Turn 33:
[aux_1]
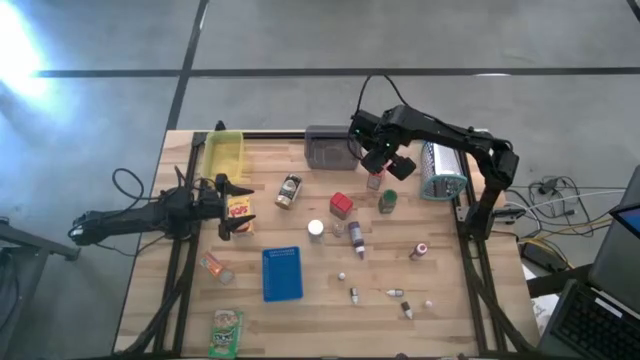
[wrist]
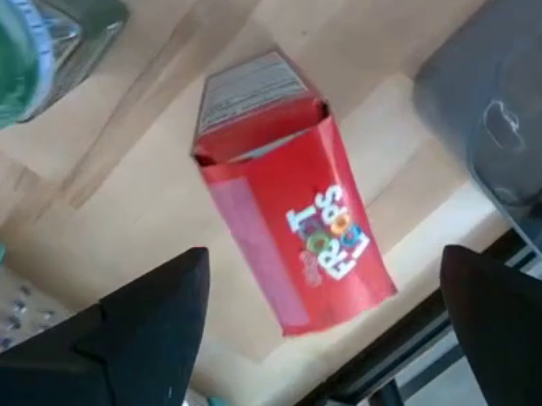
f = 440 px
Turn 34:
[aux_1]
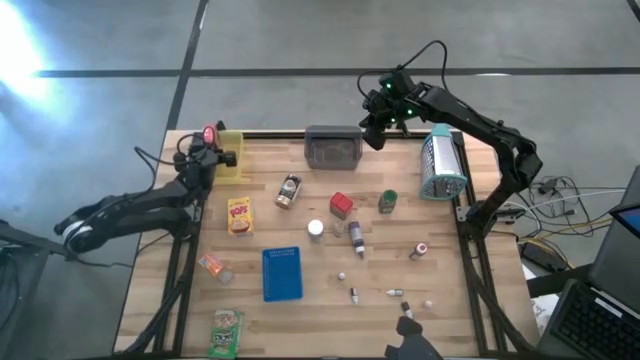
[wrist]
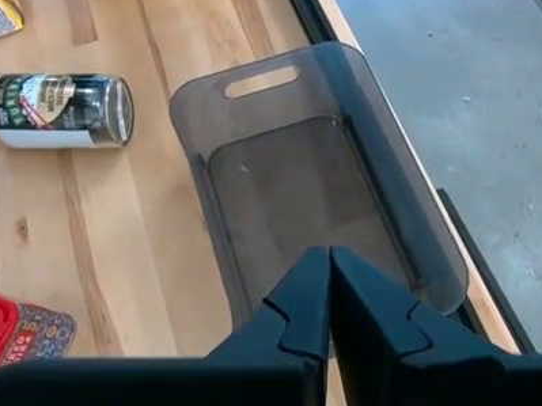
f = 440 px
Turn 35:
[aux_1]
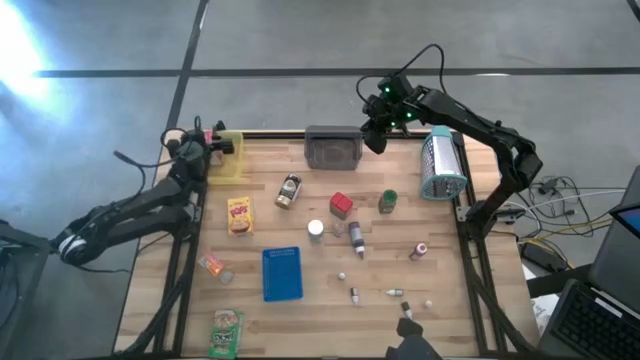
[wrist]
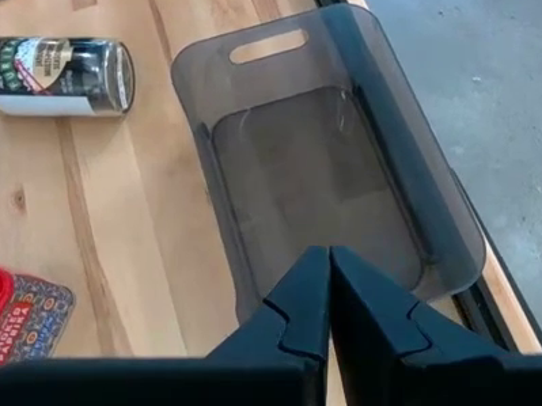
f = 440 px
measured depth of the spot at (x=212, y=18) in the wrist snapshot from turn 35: 39.0 cm.
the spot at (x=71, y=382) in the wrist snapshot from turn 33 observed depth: 5.2 cm.
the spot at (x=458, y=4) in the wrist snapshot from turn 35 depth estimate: 141.1 cm.
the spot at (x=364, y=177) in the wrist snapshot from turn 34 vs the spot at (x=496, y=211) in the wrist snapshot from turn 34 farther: The spot at (x=496, y=211) in the wrist snapshot from turn 34.
